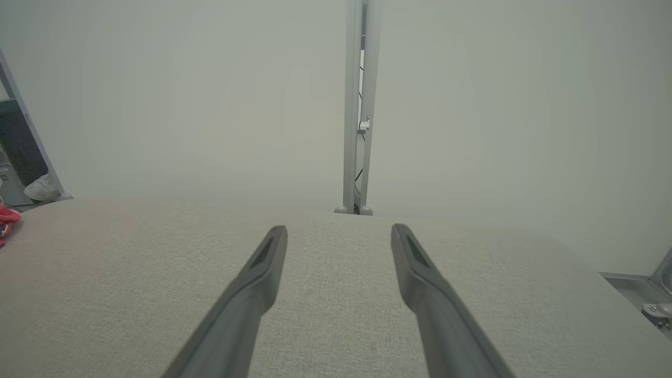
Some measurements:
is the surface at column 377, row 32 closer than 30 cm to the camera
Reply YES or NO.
NO
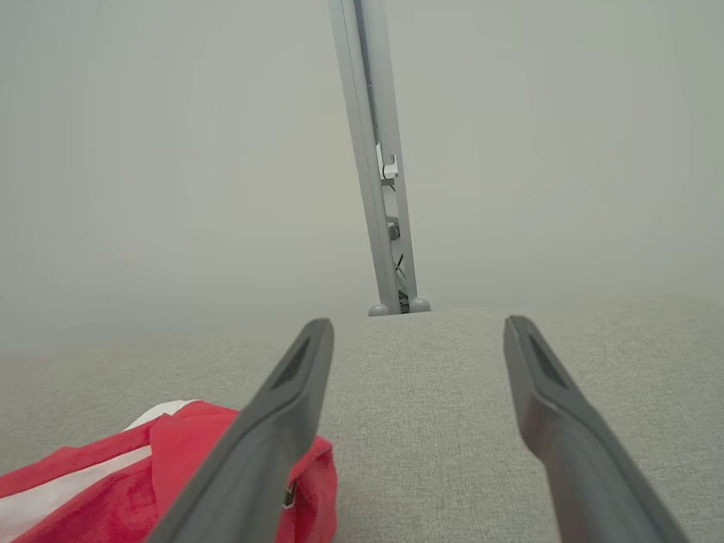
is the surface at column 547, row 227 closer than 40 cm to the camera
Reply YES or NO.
NO
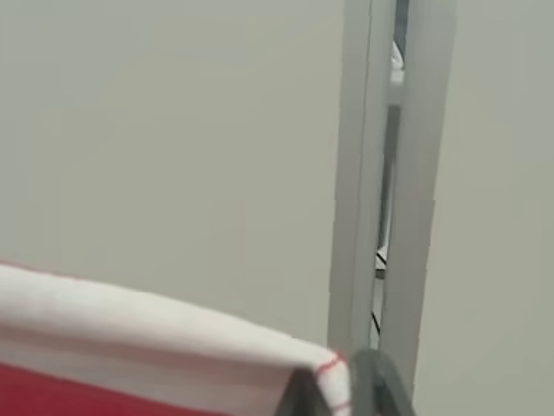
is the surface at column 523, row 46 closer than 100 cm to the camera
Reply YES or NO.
YES
